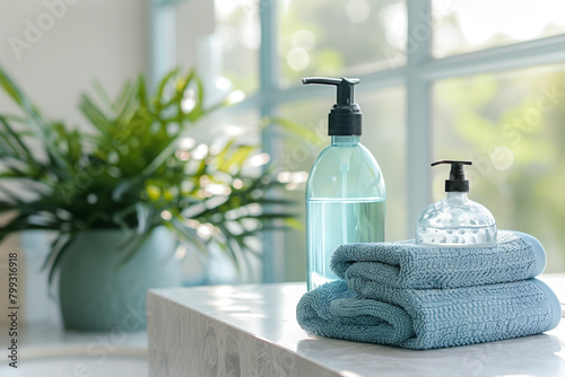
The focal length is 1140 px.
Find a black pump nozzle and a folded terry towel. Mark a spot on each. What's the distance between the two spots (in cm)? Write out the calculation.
Black pump nozzle: pixel (342, 106), depth ≈ 103.9 cm
Folded terry towel: pixel (429, 313), depth ≈ 89.9 cm
Offset in the image plane ≈ 18.4 cm
Depth offset = 103.9 − 89.9 = 14.0 cm
Total distance = √(offset in the image plane² + depth offset²) = √(18.4² + 14.0²) = 23.1 cm
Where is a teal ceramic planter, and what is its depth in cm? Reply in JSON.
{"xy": [113, 279], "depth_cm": 176.5}
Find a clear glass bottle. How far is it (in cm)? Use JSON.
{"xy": [341, 192], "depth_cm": 102.6}
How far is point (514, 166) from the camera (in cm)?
153.1
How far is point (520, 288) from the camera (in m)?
0.974
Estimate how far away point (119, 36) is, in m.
2.546
